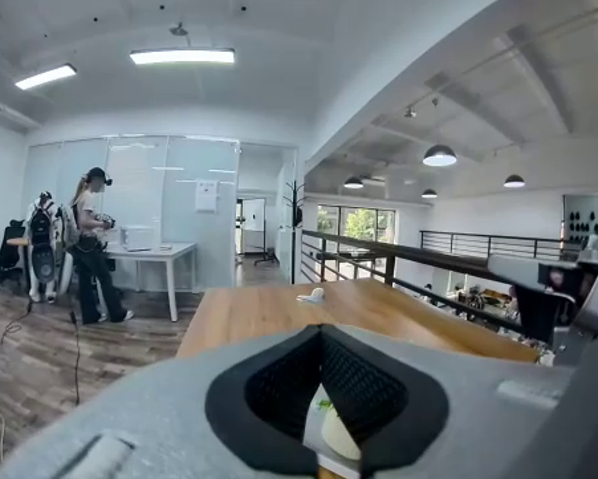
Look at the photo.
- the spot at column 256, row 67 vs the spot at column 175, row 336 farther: The spot at column 256, row 67
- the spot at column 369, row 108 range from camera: 1.5 meters
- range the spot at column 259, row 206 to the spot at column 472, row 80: 5.3 meters
